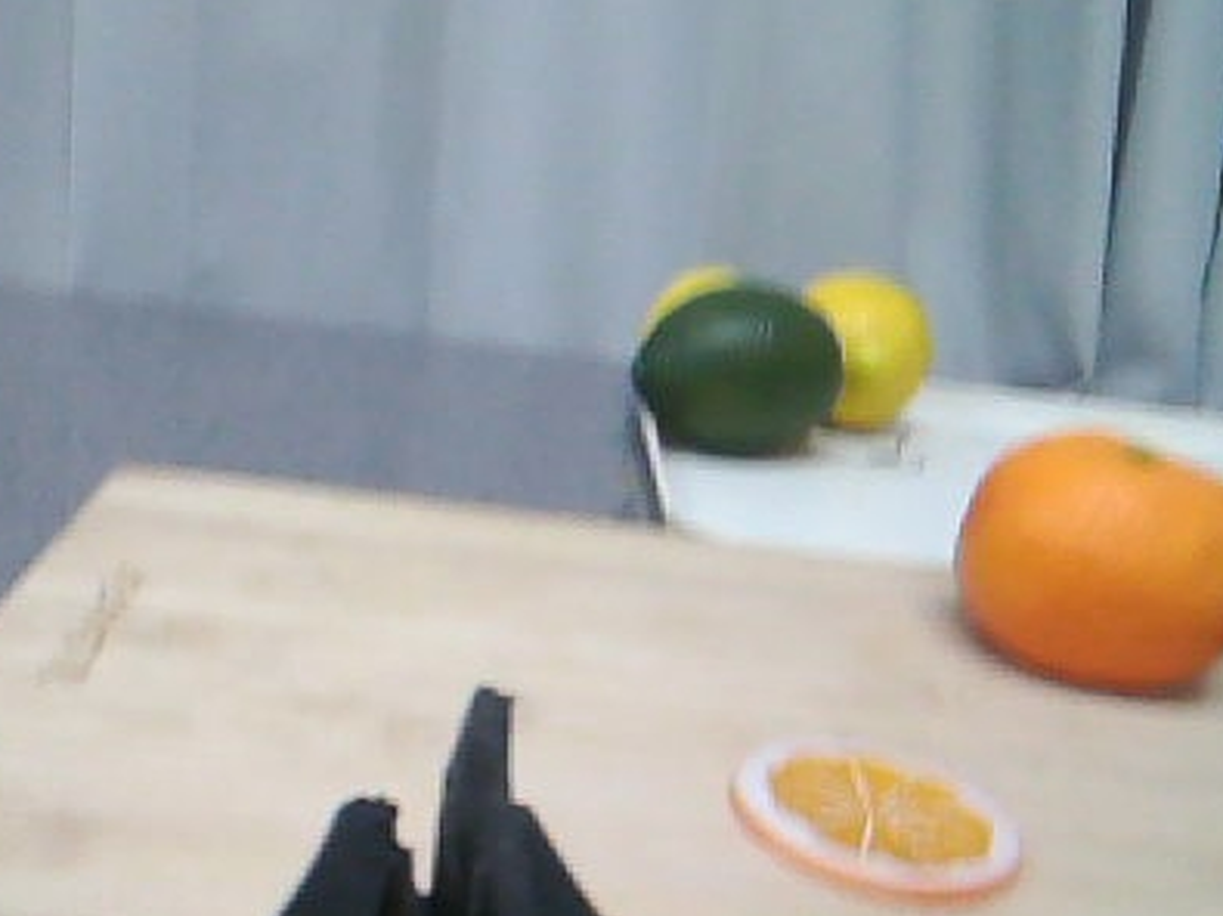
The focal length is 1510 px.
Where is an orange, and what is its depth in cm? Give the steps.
Location: (1106, 549)
Edges: (1060, 680), (1152, 450)
Apparent span = sqrt((1152 - 1060)**2 + (680 - 450)**2) = 248 px
Real span ~ 6.4 cm
Distance from the camera = focal length * real span / apparent span = 1510 * 6.4 / 248 = 39.0 cm
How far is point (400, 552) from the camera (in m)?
0.438
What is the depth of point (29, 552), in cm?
45.6
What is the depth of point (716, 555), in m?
0.464
